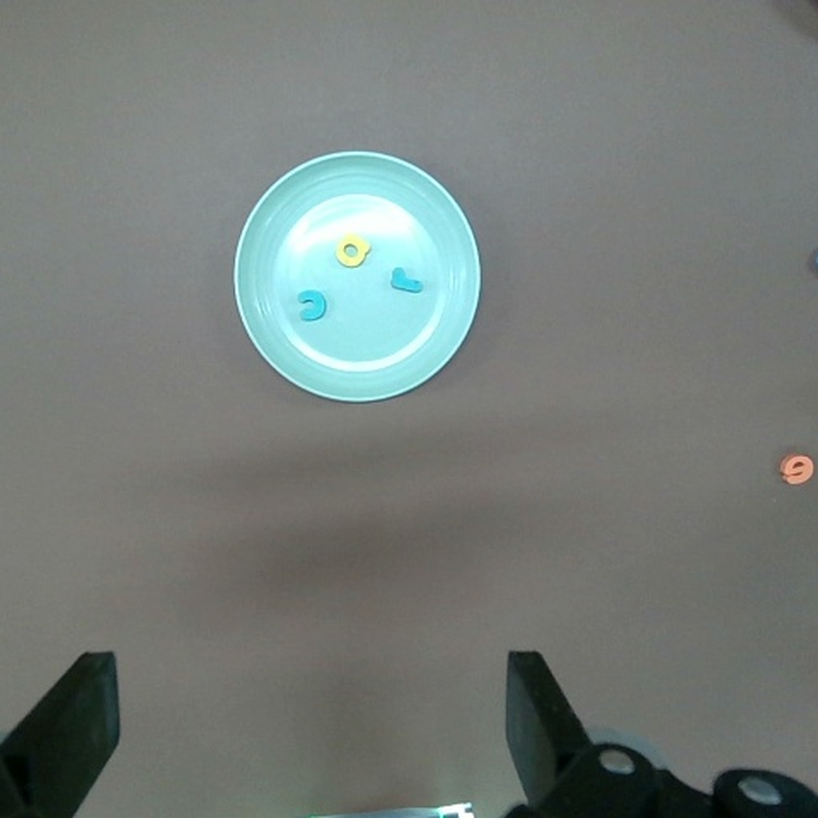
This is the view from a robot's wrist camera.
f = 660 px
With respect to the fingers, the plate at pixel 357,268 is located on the right.
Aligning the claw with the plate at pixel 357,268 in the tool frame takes 0.010 meters to the right and 0.151 meters up.
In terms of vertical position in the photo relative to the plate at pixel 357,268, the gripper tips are further down.
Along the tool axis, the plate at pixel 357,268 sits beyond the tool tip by 0.398 meters.
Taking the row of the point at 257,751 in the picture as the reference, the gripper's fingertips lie above it.
